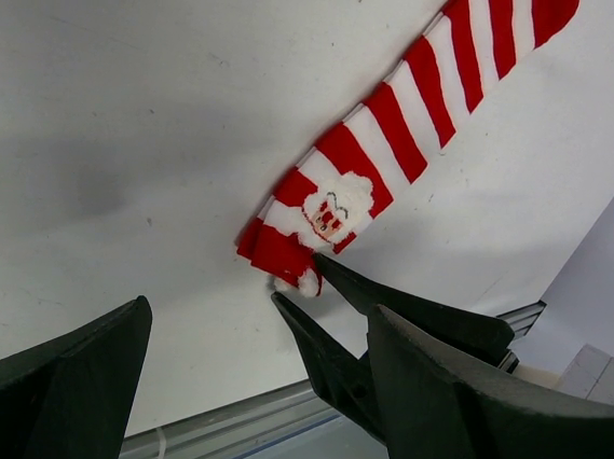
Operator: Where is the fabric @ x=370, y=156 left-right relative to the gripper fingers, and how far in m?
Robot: For the fingers to line up with the fabric @ x=370, y=156, the hand should shift 0.059 metres right.
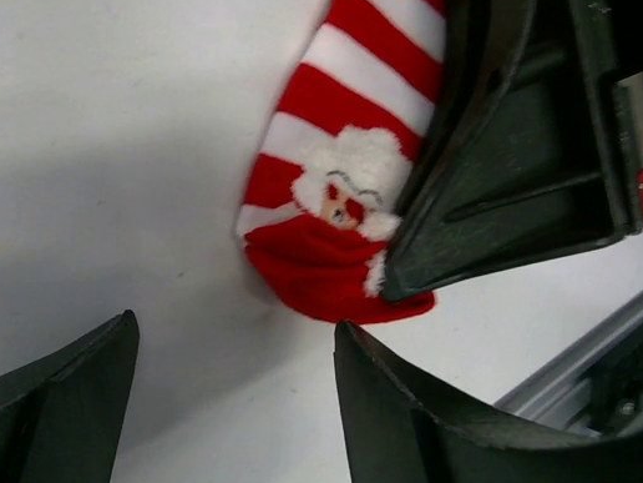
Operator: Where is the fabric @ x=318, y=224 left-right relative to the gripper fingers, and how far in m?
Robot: For the fingers to line up with the fabric @ x=318, y=224, the hand should shift 0.027 metres right.
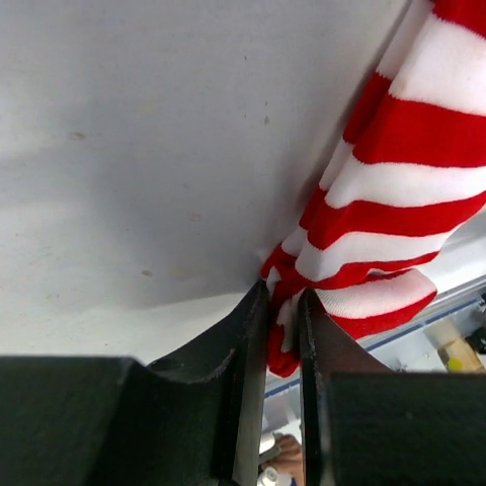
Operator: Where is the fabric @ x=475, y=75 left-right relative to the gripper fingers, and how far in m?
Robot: For the fingers to line up with the fabric @ x=475, y=75, the hand should shift 0.044 metres right.
